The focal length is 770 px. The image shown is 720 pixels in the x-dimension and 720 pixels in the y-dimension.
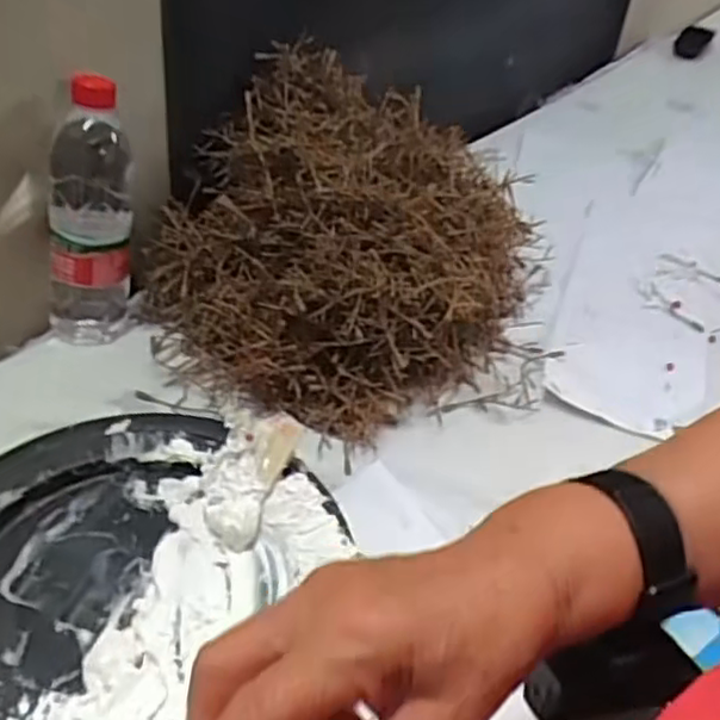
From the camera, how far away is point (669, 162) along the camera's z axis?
3.542ft

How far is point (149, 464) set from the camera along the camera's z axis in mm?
528

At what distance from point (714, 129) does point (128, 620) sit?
3.606 feet

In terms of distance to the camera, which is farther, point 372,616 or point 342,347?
point 342,347

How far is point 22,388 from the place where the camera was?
1.991 ft

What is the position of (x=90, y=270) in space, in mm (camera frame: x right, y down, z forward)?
(-220, -73, 623)

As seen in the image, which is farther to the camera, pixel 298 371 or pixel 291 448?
pixel 298 371

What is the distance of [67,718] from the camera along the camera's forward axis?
1.333 ft

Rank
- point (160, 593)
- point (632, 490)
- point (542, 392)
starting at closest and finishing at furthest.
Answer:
point (632, 490) → point (160, 593) → point (542, 392)

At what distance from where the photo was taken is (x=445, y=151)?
2.442 feet

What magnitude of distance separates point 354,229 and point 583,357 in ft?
0.837

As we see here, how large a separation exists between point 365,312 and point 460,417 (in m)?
0.127

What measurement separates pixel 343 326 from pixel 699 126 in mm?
847

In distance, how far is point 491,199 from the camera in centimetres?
74.0

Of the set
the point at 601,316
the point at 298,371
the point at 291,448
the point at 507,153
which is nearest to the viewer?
the point at 291,448

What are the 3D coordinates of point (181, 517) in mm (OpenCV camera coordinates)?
(-117, 104, 503)

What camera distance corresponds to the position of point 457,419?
0.653 metres

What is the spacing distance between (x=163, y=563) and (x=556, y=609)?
285 mm

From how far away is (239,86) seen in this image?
26.63 inches

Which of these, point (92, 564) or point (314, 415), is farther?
point (314, 415)

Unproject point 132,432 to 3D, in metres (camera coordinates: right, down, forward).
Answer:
(-0.160, 0.051, 0.542)

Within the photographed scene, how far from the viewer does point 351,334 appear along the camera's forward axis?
614mm

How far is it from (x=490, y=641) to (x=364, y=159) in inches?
20.10
